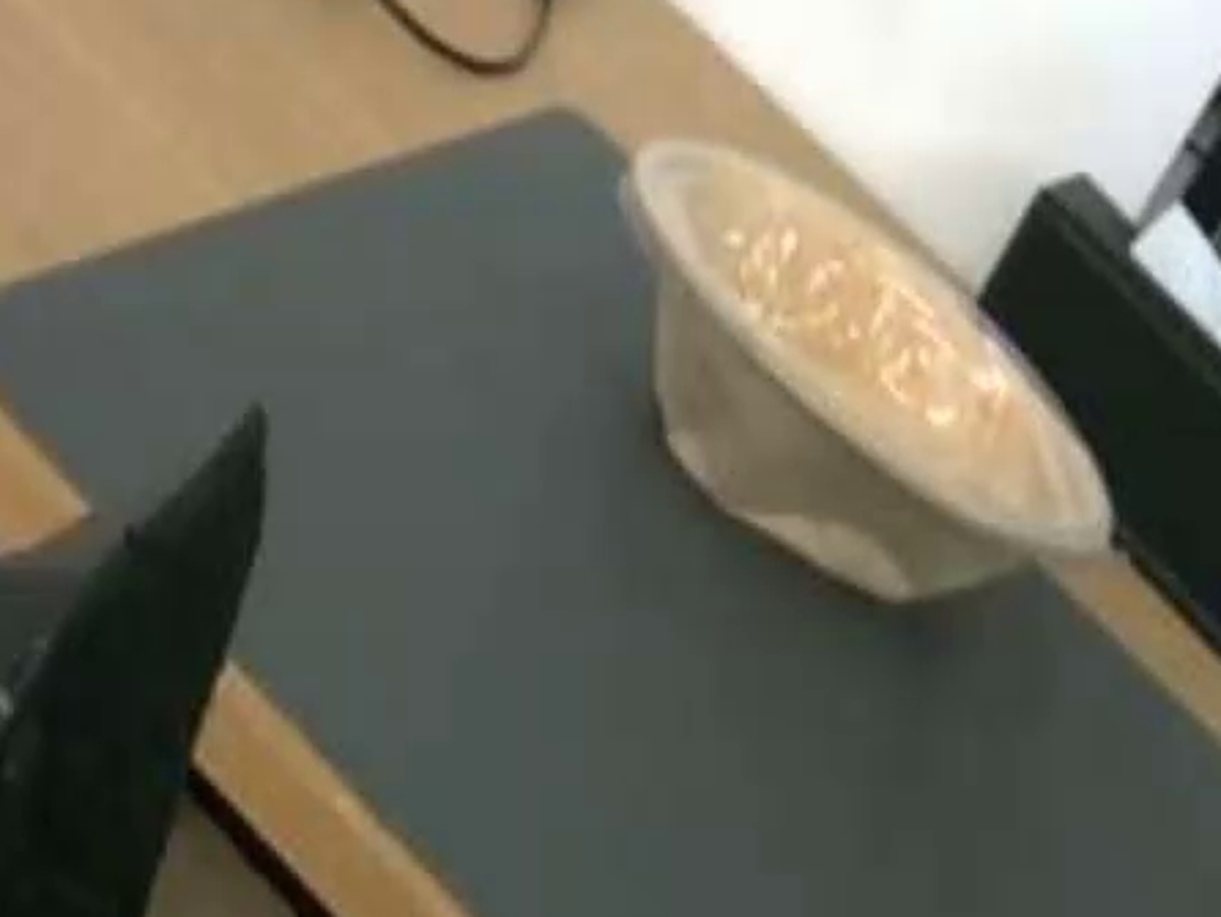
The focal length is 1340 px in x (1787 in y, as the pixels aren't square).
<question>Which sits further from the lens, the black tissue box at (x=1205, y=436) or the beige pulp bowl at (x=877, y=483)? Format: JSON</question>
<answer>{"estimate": "black tissue box"}</answer>
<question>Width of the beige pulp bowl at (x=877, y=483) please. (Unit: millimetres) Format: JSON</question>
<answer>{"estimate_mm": 176}</answer>
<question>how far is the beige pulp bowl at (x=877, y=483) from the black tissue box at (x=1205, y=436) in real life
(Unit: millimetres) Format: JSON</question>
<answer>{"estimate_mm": 314}</answer>
